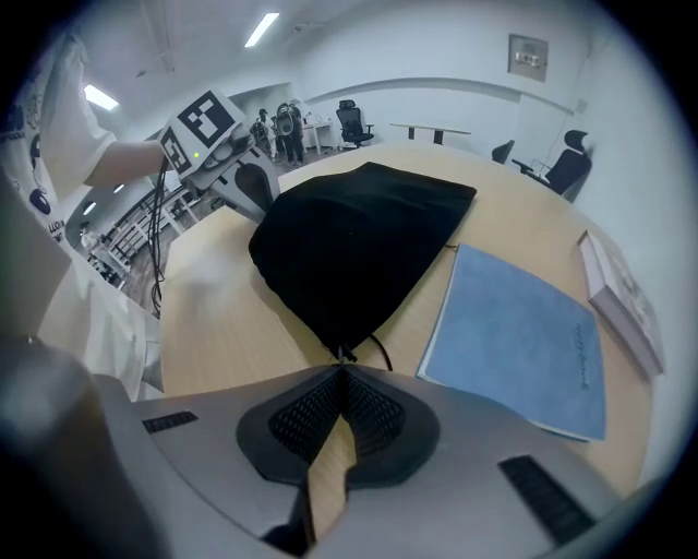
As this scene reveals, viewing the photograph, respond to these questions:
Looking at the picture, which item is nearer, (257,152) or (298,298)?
(298,298)

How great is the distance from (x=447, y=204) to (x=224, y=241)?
373 millimetres

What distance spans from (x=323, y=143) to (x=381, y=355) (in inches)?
213.25

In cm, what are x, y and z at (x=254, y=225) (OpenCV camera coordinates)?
(-15.9, -10.2, 25.9)

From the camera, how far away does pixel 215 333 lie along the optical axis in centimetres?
14.4

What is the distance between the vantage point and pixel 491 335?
92mm

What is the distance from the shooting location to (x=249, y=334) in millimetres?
139

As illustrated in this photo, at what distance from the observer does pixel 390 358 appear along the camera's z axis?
111mm

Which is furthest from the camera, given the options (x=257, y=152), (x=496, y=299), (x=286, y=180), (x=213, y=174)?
(x=286, y=180)

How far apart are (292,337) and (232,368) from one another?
6.4cm

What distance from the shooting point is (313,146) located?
3.969 m

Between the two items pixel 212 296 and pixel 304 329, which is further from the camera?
pixel 212 296

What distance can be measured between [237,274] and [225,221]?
0.693ft

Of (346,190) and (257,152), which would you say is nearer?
(257,152)

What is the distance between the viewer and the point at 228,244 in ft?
0.794

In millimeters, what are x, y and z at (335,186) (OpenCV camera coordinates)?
(-16, -159, 244)

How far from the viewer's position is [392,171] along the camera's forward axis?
29.0cm

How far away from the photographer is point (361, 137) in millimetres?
2557

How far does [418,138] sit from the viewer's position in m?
2.217

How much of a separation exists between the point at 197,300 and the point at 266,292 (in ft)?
0.380

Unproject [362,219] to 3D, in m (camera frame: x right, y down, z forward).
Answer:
(0.021, -0.076, 0.188)

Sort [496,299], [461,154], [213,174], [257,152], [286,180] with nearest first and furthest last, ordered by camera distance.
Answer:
[496,299] < [213,174] < [257,152] < [286,180] < [461,154]

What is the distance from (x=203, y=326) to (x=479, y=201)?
45.0 centimetres
